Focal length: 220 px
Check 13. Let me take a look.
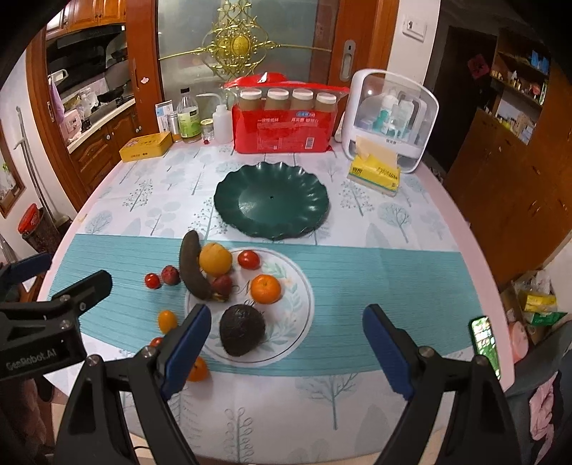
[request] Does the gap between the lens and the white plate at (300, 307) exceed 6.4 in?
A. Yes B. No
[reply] A
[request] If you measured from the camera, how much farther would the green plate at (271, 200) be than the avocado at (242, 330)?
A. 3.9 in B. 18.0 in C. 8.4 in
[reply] C
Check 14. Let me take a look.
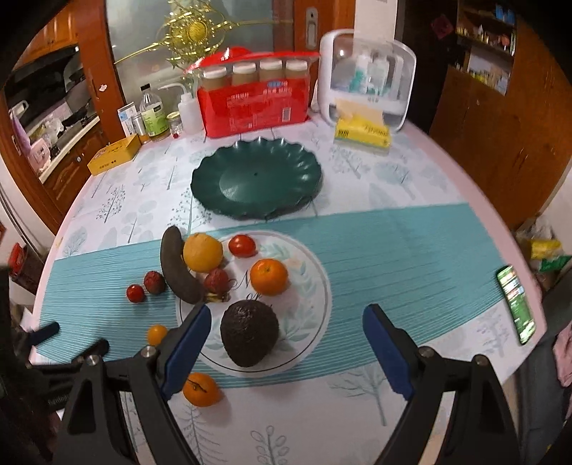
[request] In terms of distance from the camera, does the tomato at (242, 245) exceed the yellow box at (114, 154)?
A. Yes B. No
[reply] B
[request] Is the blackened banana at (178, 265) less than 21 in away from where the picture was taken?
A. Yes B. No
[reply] A
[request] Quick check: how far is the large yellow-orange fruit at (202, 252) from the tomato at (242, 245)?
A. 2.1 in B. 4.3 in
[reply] A
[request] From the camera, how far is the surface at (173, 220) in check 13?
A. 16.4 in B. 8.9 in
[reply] A
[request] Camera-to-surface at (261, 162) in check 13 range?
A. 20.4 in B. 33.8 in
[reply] A
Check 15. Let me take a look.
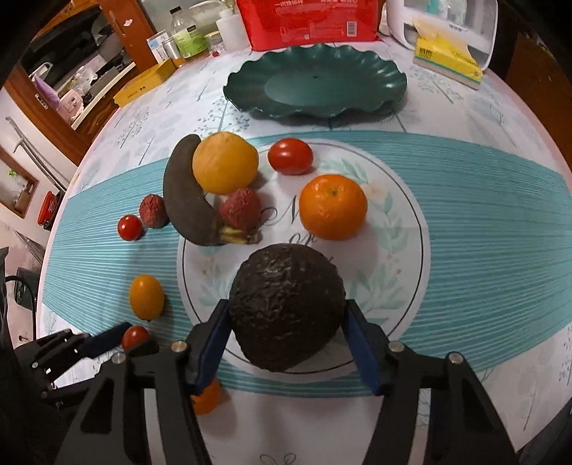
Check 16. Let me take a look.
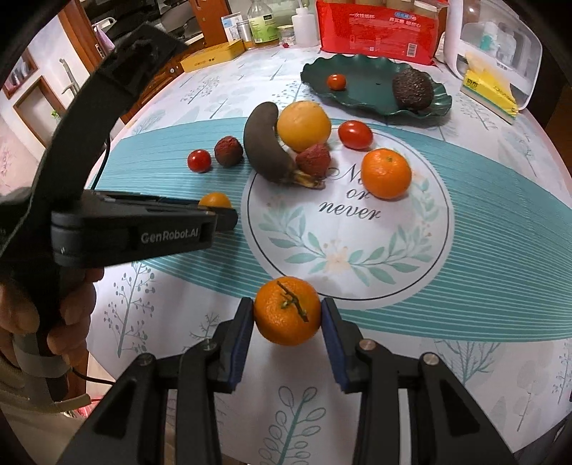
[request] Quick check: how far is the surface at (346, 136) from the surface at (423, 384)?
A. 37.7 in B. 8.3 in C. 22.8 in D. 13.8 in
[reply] B
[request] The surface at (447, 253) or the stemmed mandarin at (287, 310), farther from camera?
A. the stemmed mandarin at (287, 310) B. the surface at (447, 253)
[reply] B
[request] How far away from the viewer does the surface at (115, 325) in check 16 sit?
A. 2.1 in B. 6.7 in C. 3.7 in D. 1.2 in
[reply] B
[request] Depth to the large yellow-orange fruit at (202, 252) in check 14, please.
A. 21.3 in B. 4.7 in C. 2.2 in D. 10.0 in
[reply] D
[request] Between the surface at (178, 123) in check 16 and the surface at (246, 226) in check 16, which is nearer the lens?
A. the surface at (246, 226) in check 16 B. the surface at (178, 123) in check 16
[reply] A
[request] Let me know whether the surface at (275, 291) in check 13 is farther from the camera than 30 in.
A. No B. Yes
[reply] A
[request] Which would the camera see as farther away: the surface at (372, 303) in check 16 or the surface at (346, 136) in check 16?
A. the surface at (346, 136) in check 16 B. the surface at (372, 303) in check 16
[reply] A
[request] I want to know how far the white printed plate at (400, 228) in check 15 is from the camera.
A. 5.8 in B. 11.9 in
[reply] A
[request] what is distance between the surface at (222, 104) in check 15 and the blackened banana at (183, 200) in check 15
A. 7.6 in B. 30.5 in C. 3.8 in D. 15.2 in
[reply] A
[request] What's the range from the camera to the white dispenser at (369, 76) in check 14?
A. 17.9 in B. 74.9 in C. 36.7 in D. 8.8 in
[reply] A
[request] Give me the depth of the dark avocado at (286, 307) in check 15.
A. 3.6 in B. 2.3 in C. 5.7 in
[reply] A
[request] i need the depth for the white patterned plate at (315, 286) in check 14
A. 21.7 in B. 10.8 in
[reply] B
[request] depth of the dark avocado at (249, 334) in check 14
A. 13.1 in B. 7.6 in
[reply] B
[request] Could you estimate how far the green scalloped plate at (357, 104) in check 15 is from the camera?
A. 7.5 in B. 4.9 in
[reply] A
